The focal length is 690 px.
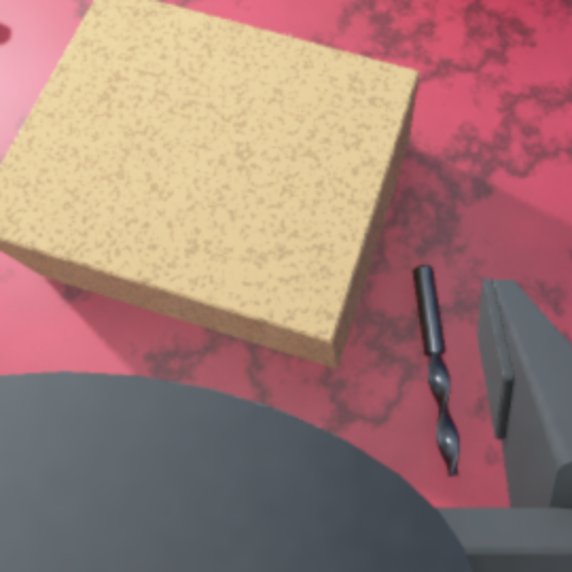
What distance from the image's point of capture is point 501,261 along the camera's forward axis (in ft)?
0.828

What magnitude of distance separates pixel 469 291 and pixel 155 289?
114 mm

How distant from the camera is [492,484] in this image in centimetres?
23.5

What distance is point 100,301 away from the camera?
265mm

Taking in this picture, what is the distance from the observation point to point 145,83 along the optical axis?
0.223 m

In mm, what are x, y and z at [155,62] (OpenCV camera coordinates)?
(-43, -73, 225)

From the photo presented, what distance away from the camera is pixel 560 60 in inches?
10.65

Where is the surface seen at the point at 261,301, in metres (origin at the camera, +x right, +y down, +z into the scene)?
(-0.007, 0.004, 0.201)

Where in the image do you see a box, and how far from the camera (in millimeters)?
(206,172), 213 millimeters

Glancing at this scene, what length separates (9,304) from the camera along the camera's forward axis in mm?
268

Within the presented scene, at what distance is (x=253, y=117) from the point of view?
0.709 feet

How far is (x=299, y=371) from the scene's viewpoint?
0.822 feet
